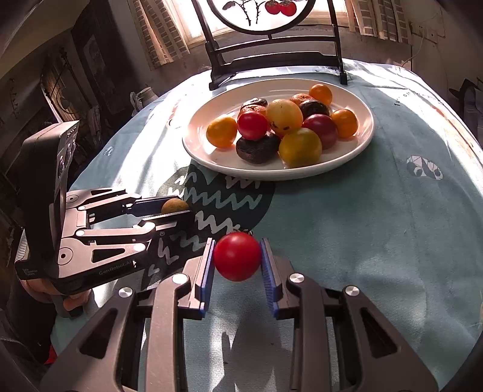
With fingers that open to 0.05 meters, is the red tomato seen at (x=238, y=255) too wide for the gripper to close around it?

no

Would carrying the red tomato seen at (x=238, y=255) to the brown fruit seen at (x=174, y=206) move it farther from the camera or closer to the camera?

farther

